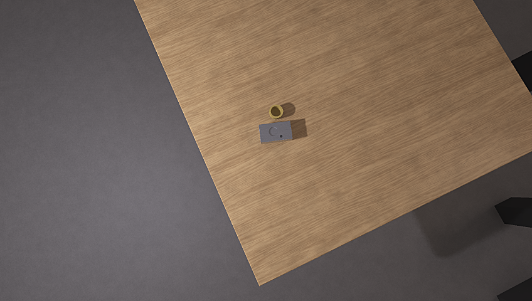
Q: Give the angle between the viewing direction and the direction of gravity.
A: ~8 degrees
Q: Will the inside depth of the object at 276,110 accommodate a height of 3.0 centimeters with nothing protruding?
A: no
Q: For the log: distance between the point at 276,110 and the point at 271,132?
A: ~7.6 centimeters
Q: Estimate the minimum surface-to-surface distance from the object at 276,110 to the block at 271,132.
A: ~1.4 centimeters
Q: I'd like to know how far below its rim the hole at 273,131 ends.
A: ~0.3 centimeters
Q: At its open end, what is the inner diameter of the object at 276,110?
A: ~3.2 centimeters
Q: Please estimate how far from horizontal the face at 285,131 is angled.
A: ~0 degrees
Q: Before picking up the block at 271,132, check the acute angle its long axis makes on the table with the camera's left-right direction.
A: ~7 degrees
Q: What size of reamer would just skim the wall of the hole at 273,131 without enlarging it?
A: ~2.7 centimeters
